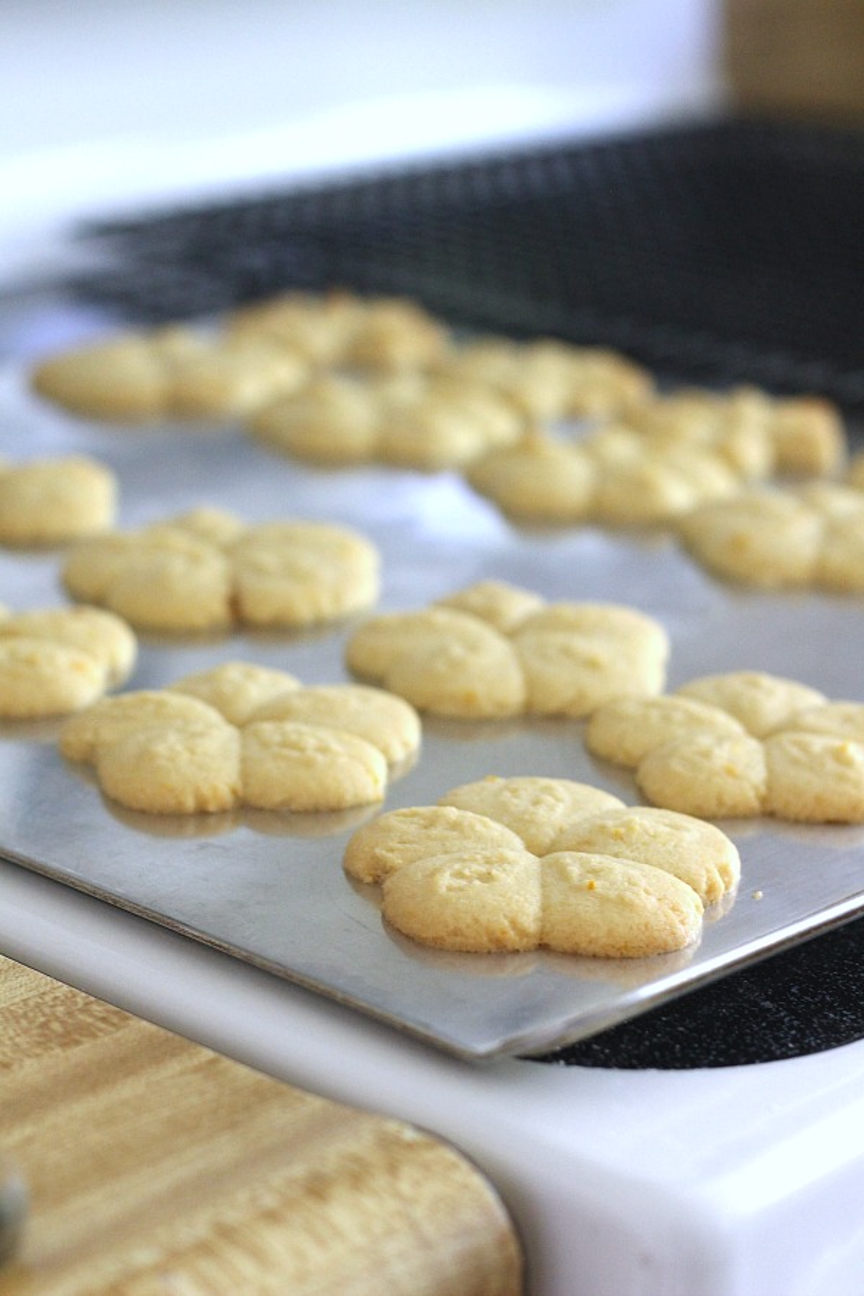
1. The golden-edged cookie at column 226, row 572: less than 70 centimeters from camera?
yes
2. Camera-to-surface at column 343, row 426 range in cm? Just the number.
44.8
3. Tell me the distance from the viewpoint to the surface at column 88, row 264. Give it in cm. Just the number.
56.1
4. how far away is the surface at column 543, row 994 from the camera in this shot
Give it in cm. Just the number.
27.8
5. Depth to the surface at column 176, row 838, please. Give it in cm. Just the number.
31.2
6. The golden-edged cookie at column 226, row 572 and the surface at column 176, row 838: distance in cm? Just the number.
7.5
7. Find the real distance, not the image one, between the surface at column 343, row 426 and the surface at column 543, row 994. Give it in cm. Just the number.
18.5
